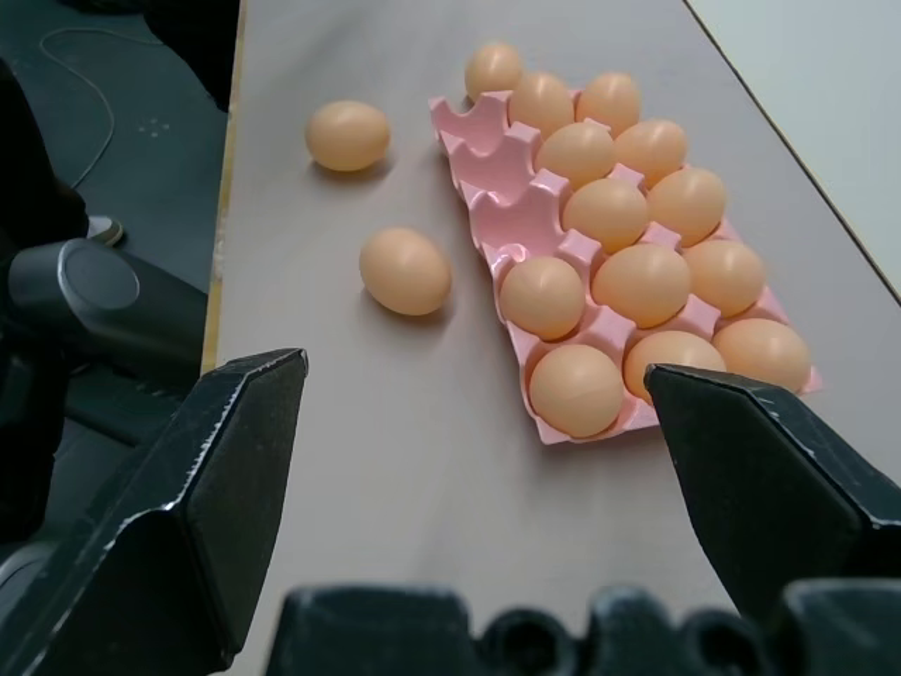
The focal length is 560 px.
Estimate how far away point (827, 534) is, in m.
0.061
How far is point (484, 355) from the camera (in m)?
0.273
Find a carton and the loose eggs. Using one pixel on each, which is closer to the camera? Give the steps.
Carton: at (493, 168), depth ≈ 32.4 cm
Loose eggs: at (404, 272), depth ≈ 25.9 cm
Depths: 25.9 < 32.4
Answer: loose eggs
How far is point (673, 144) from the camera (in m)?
0.314
